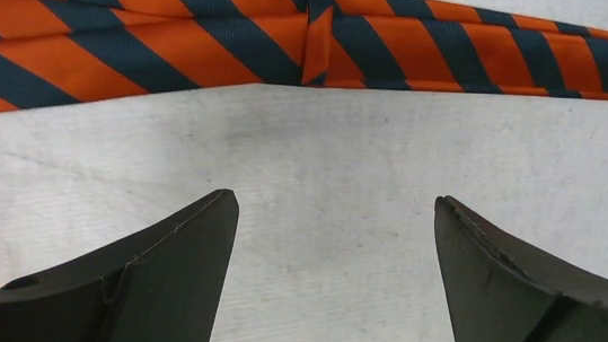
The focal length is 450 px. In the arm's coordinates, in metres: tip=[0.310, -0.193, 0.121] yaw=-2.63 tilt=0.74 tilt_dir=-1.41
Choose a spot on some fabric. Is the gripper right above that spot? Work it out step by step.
Fabric: at (98, 17)
Spot straight below the gripper: (284, 147)
Gap right in the image ~ -0.087 m
Gap up in the image ~ 0.067 m
Image right, in the arm's axes = (cos(yaw), sin(yaw)) = (cos(-2.63), sin(-2.63)) = (-0.872, -0.490)
Image up, in the arm's axes = (-sin(yaw), cos(yaw)) = (0.490, -0.872)
Move = gap right * image right + gap up * image up = -0.087 * (-0.872, -0.490) + 0.067 * (0.490, -0.872) = (0.109, -0.016) m
Target = tip + move = (0.310, -0.193) + (0.109, -0.016) = (0.419, -0.209) m
Distance to move = sqrt(0.109**2 + (-0.016)**2) = 0.110 m
Lined up (within 0.02 m)? 0.110 >= 0.02, so no
